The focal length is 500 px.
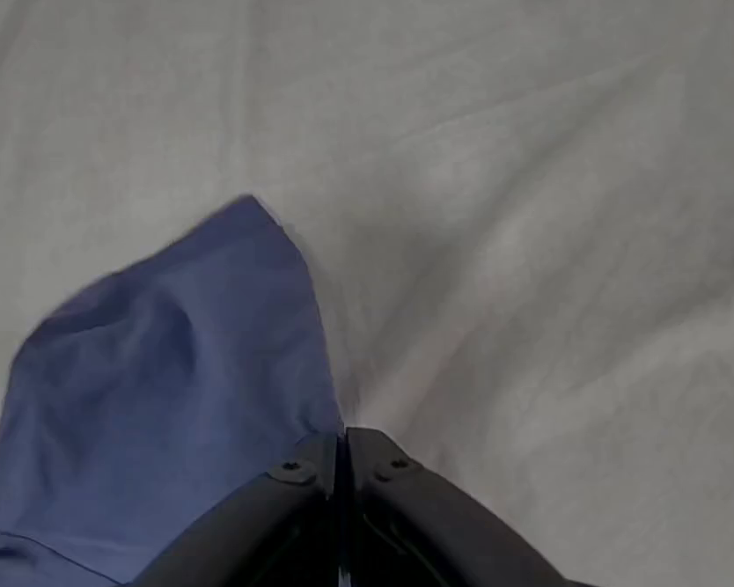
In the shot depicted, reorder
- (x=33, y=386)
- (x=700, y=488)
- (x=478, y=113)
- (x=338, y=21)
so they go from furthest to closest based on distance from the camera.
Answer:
1. (x=338, y=21)
2. (x=478, y=113)
3. (x=33, y=386)
4. (x=700, y=488)

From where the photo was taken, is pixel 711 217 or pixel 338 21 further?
pixel 338 21

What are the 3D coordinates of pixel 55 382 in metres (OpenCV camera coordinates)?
(-0.154, 0.049, 0.219)

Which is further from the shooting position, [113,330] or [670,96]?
[670,96]

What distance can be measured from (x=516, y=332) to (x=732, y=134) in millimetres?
201

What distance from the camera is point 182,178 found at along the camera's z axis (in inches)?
10.68

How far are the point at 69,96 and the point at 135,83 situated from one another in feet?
0.195

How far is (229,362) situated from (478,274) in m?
0.122

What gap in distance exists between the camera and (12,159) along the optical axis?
0.290m

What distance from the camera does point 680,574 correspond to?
0.180 meters

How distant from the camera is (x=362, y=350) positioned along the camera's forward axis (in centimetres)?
22.7

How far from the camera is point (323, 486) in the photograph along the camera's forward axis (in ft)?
0.290

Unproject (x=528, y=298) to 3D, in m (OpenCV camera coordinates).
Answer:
(0.076, 0.004, 0.230)

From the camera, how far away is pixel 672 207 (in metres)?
0.240

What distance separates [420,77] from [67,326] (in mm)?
250

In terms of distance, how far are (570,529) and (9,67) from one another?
1.728ft

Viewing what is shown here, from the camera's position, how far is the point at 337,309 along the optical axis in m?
0.235

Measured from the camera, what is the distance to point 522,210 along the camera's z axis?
0.805ft

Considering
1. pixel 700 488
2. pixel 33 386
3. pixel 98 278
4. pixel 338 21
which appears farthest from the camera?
pixel 338 21

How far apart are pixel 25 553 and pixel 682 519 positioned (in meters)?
0.310

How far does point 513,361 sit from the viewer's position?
0.221 meters

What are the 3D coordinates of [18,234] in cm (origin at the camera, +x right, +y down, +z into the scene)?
(-21.9, -3.0, 26.3)

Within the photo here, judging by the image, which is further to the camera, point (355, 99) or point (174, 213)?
point (355, 99)
